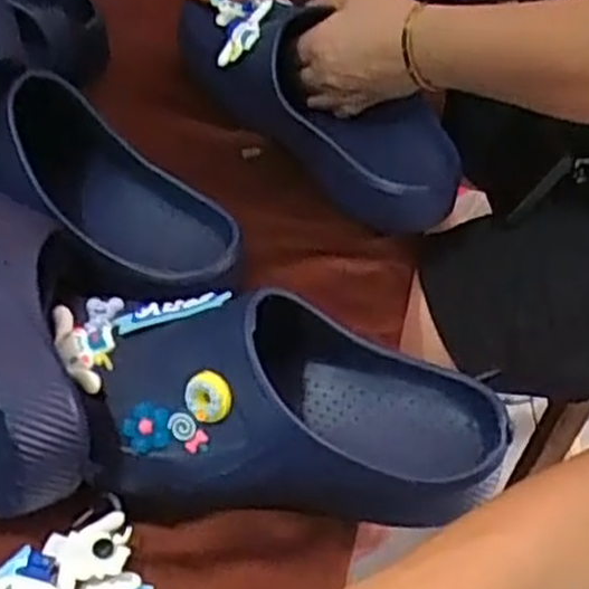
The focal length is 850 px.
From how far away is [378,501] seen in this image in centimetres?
43.2

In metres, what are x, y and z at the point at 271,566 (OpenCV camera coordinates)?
(-0.012, 0.142, 0.435)

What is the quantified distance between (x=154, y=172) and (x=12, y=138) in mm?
91

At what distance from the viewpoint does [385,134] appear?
0.646m

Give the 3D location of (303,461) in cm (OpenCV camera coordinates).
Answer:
(0.5, 8.4, 42.1)

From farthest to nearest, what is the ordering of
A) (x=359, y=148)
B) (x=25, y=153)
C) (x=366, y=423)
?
(x=359, y=148)
(x=25, y=153)
(x=366, y=423)

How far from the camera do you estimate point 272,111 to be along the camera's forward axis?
0.682 m

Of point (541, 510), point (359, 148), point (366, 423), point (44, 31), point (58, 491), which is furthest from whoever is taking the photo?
point (44, 31)

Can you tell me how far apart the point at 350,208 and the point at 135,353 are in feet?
0.739

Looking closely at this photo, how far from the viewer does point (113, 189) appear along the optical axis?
56.4 cm

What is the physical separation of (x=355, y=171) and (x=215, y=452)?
256 mm

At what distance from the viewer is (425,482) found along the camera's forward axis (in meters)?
0.421

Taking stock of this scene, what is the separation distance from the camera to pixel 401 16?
596 mm

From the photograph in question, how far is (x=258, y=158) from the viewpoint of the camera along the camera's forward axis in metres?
0.679

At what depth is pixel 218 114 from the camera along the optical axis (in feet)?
2.401

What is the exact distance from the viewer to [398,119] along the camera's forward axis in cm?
65.6

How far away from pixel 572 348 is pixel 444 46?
0.238m

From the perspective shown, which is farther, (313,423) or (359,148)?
(359,148)

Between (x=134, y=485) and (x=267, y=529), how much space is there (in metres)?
0.074

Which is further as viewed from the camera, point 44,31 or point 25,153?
point 44,31

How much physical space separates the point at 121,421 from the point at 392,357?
150mm

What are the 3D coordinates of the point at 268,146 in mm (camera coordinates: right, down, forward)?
(-19, -116, 682)

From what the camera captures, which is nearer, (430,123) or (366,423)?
(366,423)
